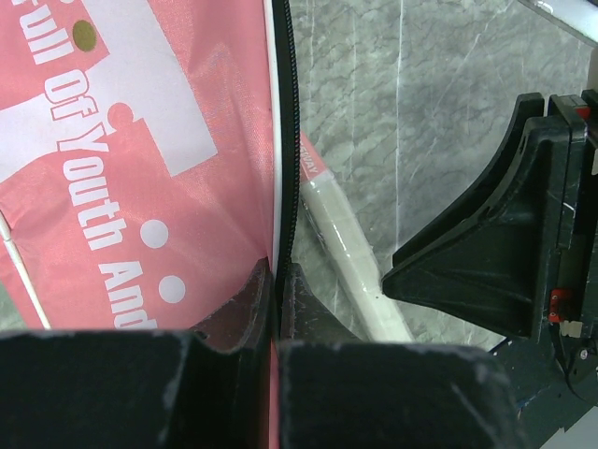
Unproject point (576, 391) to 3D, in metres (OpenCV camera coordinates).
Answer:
(0.282, 0.166, 0.366)

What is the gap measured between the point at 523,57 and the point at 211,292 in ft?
1.156

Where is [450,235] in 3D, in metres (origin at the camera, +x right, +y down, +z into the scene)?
(0.076, 0.004, 0.181)

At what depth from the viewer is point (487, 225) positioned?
16.0cm

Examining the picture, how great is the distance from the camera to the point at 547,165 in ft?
0.441

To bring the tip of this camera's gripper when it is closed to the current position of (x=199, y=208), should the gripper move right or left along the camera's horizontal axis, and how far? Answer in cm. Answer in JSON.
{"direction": "left", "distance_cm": 4.2}

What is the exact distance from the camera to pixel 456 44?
0.301 metres

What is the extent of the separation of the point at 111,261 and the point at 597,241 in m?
0.215

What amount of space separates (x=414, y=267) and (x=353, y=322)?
8.7 cm

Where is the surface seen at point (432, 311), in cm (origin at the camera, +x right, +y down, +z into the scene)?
(10.9, 6.9, 29.4)

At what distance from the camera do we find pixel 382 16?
10.67 inches

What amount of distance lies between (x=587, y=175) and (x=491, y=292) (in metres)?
0.069

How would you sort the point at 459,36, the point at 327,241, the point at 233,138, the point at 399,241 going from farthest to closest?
the point at 459,36
the point at 399,241
the point at 327,241
the point at 233,138

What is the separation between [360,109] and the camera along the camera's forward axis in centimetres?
26.4

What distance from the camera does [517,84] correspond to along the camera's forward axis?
332 millimetres

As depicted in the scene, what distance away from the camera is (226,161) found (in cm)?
16.9

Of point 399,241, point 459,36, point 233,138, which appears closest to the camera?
point 233,138

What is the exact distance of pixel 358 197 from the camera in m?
0.264

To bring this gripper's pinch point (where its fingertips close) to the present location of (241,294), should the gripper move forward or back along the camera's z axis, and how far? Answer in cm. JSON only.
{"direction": "back", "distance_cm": 4.3}

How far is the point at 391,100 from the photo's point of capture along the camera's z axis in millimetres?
275

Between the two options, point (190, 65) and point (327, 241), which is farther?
point (327, 241)

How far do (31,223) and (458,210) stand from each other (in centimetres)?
22.4

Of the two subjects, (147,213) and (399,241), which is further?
(399,241)

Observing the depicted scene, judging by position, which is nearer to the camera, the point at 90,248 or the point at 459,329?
the point at 90,248

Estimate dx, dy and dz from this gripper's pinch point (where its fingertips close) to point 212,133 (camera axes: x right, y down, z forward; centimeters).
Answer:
(-3.4, -6.1, 2.2)

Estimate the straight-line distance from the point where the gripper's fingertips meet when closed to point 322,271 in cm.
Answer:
10.7

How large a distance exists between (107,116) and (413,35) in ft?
0.759
